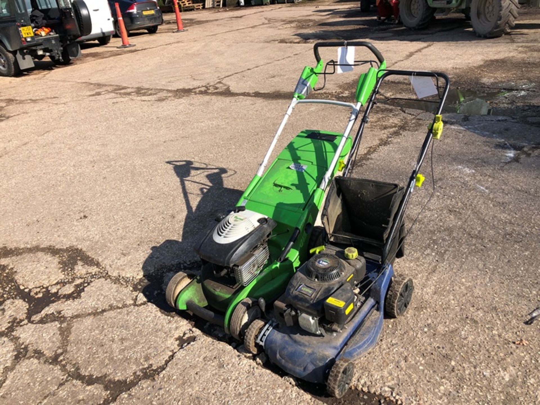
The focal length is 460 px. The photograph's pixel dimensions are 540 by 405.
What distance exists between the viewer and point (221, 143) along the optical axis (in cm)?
630

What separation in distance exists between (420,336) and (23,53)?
12.0 meters

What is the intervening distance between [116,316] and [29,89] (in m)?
8.99

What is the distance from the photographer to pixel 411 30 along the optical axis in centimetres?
1317

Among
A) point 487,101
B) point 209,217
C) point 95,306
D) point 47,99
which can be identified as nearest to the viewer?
point 95,306

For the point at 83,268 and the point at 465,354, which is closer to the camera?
the point at 465,354

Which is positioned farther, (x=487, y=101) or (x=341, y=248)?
(x=487, y=101)

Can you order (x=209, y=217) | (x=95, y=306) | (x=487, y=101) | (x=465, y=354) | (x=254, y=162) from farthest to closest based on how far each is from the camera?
(x=487, y=101) > (x=254, y=162) > (x=209, y=217) > (x=95, y=306) > (x=465, y=354)

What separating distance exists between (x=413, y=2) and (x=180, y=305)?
12.9 metres

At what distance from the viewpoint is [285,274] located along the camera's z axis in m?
3.21

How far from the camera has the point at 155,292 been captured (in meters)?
3.65

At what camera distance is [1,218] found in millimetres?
4984

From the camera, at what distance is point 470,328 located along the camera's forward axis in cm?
295

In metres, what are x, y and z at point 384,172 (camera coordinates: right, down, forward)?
(1.26, -0.32, 5.01)

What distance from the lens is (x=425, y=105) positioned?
6953 mm

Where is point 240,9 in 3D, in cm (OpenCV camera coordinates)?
(-151, -994, 2356)

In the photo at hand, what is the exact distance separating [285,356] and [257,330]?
249mm

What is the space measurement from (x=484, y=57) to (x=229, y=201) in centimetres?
694

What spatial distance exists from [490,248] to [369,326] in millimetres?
1490

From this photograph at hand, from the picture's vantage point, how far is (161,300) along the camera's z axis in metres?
3.57

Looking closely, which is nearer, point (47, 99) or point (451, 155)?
point (451, 155)

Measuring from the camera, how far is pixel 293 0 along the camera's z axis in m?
24.0

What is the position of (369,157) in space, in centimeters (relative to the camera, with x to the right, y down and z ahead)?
(118, -53, 541)
